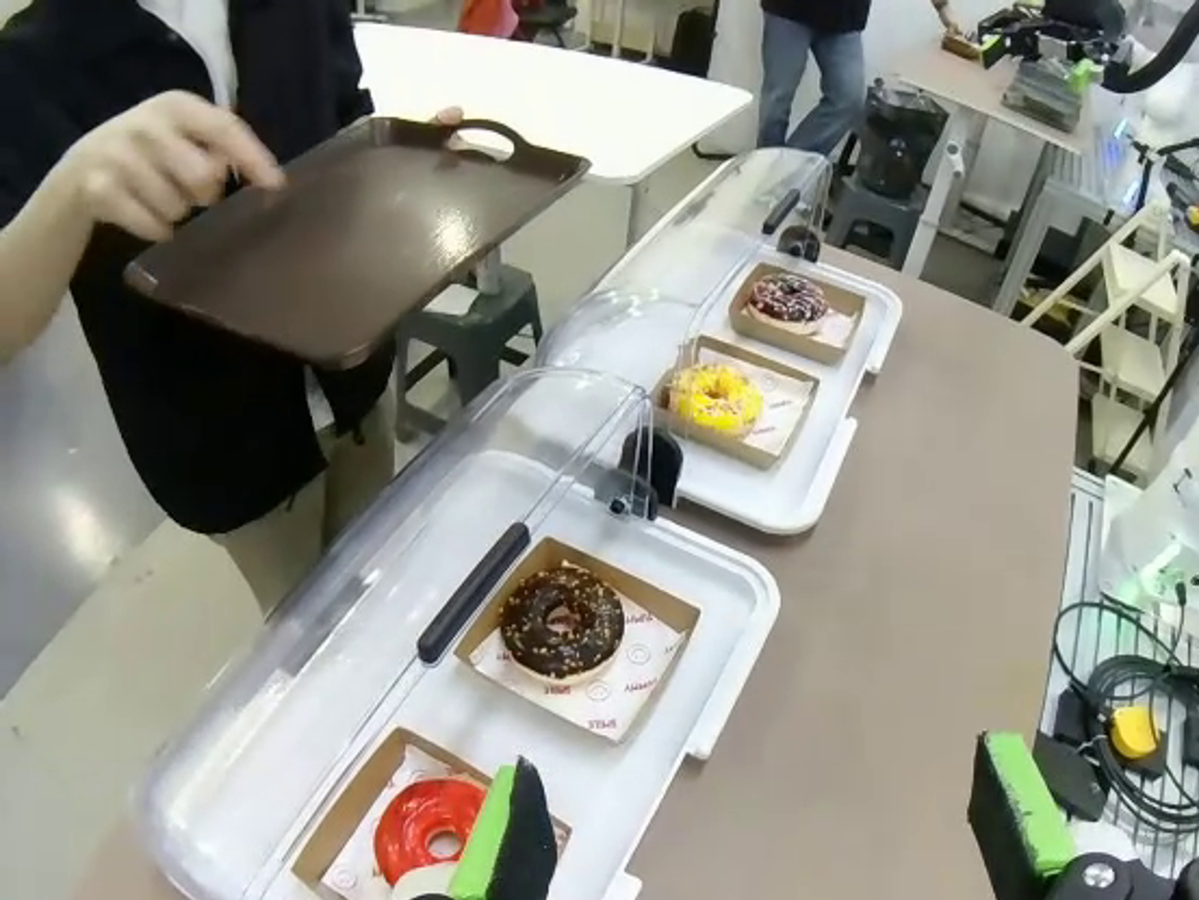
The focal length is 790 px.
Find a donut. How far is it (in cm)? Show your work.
Pixel: (560, 619)
Opposite edges: (507, 650), (616, 596)
Span in pixels = √((616 - 507)² + (650 - 596)²) = 122 px
True span ≈ 9.1 cm
Depth = focal length · true span / span in pixels = 790 · 9.1 / 122 = 58.9 cm
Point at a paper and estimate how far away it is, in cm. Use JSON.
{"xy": [603, 703], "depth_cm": 56.9}
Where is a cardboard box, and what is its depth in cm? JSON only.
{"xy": [831, 341], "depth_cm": 87.5}
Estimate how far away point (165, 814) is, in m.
0.32
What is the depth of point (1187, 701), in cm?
80.6
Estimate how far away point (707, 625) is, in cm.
62.4
